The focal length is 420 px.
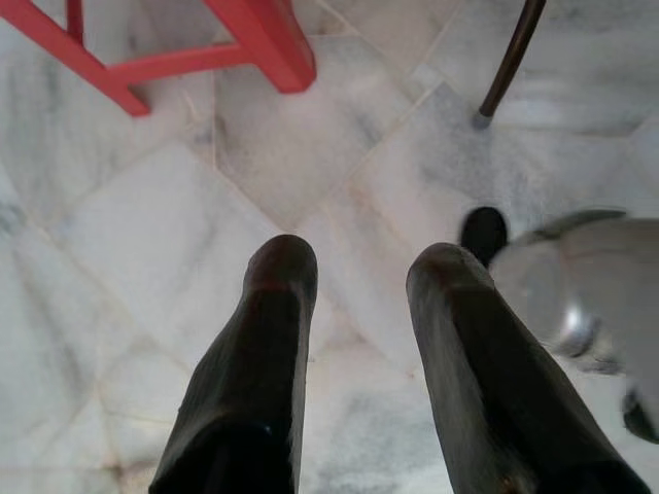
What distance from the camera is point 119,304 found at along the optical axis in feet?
2.323

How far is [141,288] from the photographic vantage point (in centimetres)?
70.1

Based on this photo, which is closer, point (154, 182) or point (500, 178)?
point (500, 178)

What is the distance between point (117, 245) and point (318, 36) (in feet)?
1.579

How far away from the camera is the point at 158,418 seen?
2.304 feet

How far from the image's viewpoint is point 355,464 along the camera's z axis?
0.651m

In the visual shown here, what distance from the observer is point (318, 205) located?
652 mm

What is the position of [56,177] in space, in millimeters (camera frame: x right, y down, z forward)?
(-494, -127, 728)

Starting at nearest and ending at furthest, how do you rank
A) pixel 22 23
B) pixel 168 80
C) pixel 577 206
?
pixel 22 23 < pixel 577 206 < pixel 168 80

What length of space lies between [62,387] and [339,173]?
0.618m

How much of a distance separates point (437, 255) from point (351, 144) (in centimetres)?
57.3

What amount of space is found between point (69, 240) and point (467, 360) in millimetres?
819

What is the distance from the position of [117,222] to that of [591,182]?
75.3cm

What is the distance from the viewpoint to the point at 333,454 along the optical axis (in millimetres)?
657

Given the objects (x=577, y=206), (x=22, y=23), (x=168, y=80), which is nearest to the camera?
(x=22, y=23)

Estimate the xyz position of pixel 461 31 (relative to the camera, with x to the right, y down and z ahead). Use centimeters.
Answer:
(19.1, -32.7, 61.7)

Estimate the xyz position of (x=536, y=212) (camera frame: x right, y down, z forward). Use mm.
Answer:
(297, -53, 607)

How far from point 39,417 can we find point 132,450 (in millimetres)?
191

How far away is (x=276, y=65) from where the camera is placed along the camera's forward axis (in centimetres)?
56.8

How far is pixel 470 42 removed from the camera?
61.5 centimetres

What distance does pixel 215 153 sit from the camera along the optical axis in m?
0.677

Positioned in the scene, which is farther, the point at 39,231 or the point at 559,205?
the point at 39,231

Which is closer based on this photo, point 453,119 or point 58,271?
point 453,119
